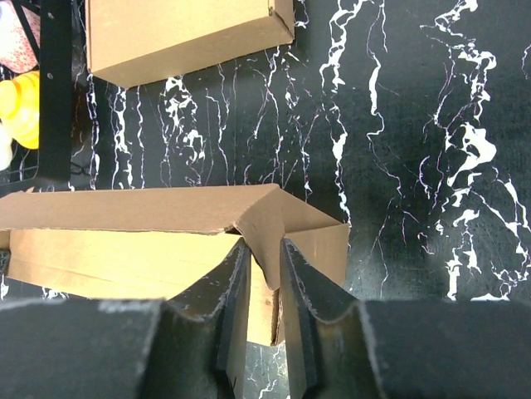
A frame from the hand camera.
approach-axis distance from the fingertips to the box near [141, 41] (centimeters) ... 30.7
the box near [141, 41] L/R of the fingertips ... left
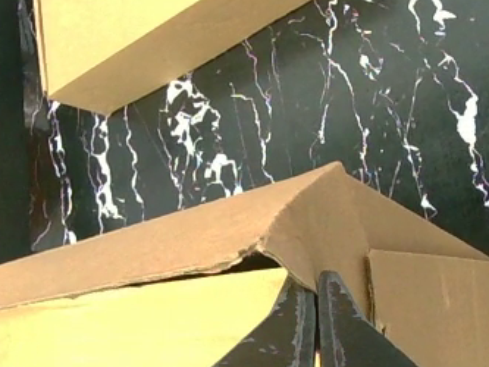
approach-axis distance from the fingertips to the paper box near [88, 307] (centimeters) ... 3.4
the paper box near [88, 307] L/R of the fingertips ... left
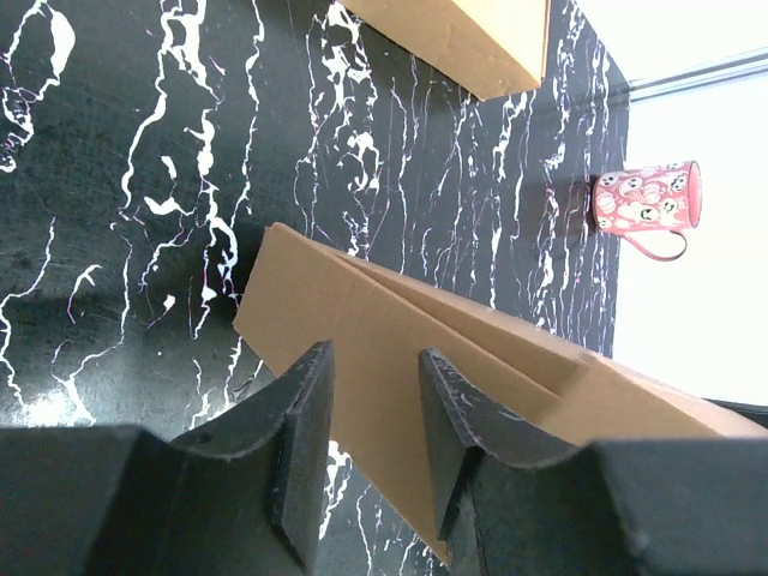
approach-axis distance from the fingertips to the box near [310, 293] (centimeters) ... 5.9
the box near [310, 293] L/R of the fingertips ... left
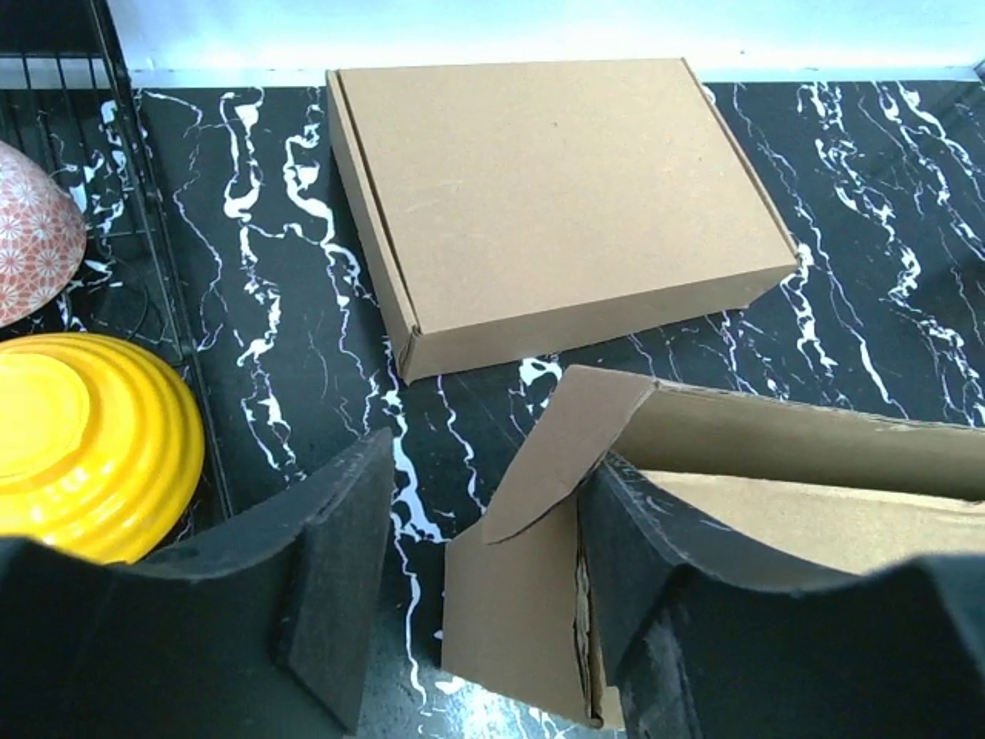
approach-axis distance from the fingertips to the yellow bowl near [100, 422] (centimeters) ... 6.0
the box near [545, 208] L/R of the fingertips ... right
